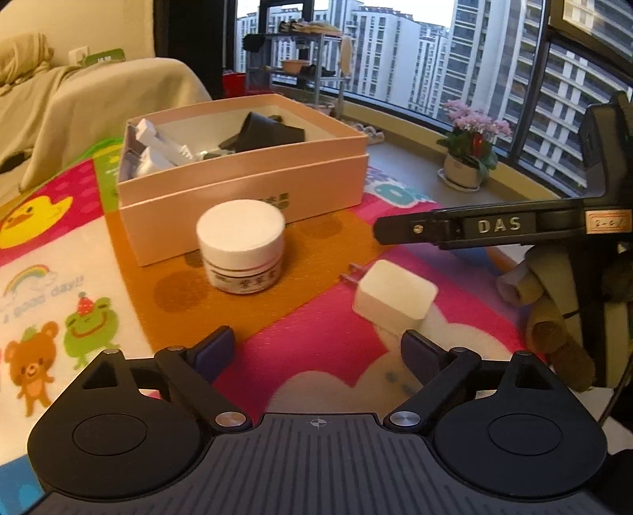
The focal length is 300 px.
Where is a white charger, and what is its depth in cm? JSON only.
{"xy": [392, 297], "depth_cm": 16.4}
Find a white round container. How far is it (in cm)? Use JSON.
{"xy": [240, 235], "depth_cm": 16.5}
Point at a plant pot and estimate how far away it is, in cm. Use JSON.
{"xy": [462, 178], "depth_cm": 150.0}
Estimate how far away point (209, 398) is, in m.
0.07
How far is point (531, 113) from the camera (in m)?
1.29
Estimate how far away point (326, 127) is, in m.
0.27
